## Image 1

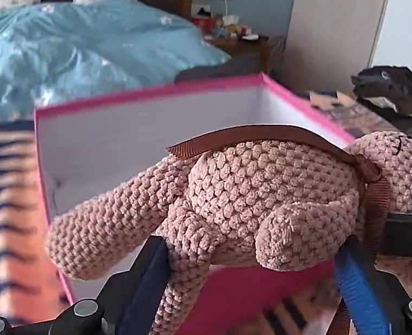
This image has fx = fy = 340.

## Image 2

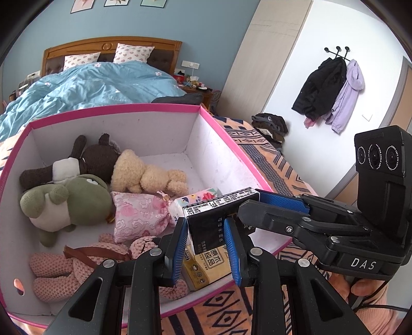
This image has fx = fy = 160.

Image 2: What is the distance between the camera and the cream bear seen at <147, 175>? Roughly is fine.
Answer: 20 cm
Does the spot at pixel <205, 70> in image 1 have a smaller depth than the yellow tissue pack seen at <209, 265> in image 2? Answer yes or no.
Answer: No
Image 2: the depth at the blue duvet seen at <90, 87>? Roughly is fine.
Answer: 61 cm
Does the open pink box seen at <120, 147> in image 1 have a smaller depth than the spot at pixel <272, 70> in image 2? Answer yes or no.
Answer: Yes
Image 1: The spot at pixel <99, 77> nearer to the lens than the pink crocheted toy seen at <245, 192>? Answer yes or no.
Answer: No
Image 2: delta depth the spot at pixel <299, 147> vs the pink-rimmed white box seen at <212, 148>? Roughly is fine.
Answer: 113 cm
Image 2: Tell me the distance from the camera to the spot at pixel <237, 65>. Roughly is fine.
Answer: 179 cm
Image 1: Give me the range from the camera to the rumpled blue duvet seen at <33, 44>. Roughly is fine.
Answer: 99 cm
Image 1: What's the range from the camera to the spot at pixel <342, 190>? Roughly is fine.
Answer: 11 cm
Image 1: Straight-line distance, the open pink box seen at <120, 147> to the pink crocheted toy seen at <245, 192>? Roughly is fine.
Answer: 29 cm
